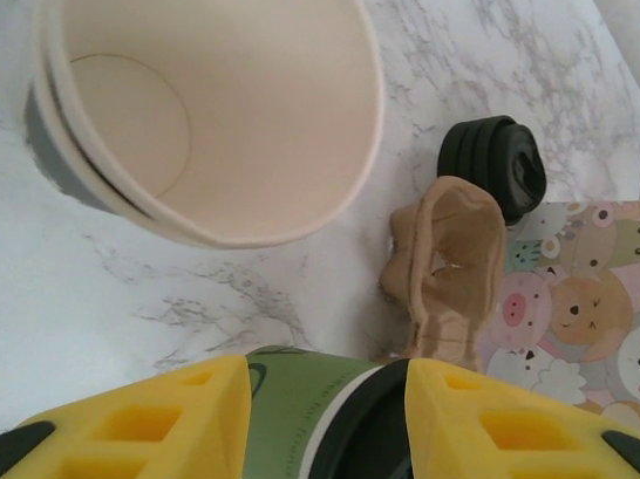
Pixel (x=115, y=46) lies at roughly 18.1 centimetres from the camera.
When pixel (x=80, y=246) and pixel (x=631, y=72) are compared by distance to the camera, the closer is pixel (x=80, y=246).
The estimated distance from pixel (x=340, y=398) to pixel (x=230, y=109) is 11.9 centimetres.
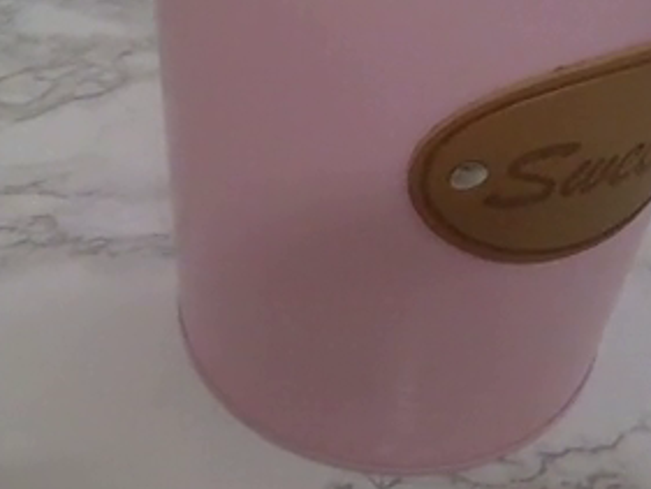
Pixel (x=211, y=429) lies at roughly 20.3 centimetres from the camera.
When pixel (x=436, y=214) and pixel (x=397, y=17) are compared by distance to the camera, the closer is pixel (x=397, y=17).
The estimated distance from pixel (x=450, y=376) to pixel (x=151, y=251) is 10.1 centimetres.
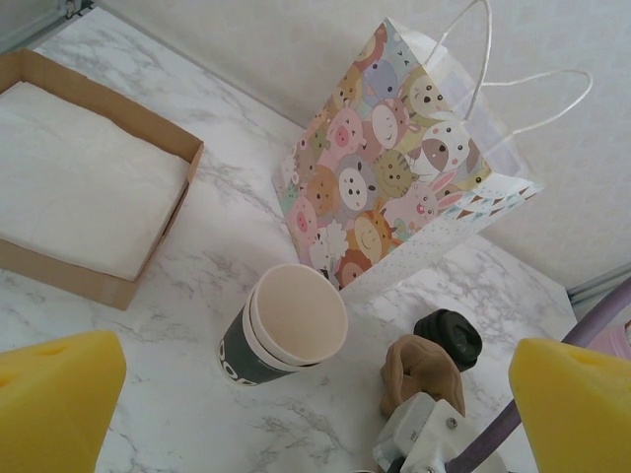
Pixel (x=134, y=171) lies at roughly 43.5 centimetres from the camera.
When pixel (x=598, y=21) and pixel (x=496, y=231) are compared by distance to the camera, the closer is pixel (x=598, y=21).
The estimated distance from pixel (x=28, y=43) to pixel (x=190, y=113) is 20.9 centimetres.
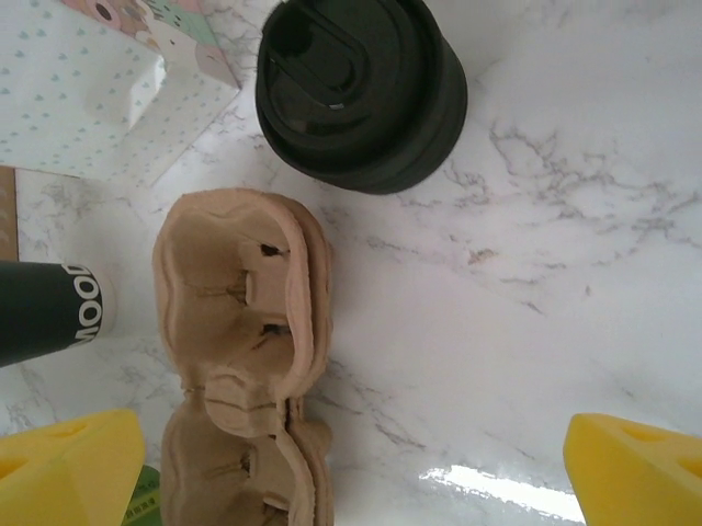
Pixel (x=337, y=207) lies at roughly 24.9 centimetres from the camera.
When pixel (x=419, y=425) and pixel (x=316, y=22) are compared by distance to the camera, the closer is pixel (x=316, y=22).
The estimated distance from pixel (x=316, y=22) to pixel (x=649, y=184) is 15.4 centimetres.
